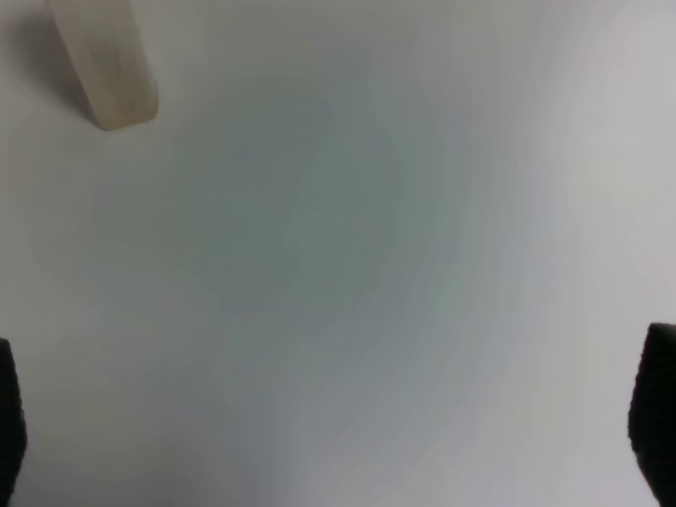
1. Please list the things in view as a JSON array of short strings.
["wooden block", "pale surface", "black gripper fingers"]
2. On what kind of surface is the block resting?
On a plain, pale surface
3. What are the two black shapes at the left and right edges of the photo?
The gripper's fingers
4. I need to line up with the point at 92,34. How far sideways (m)? Round it. Tell me briefly.
Best guess: 0.11 m left.
5. How far must you still advance to be level with the point at 92,34 (m)? Round it. Tell me briefly.
Roughly 0.33 m ahead of the tips.
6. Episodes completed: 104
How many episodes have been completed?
A total of 104 episodes have been completed.
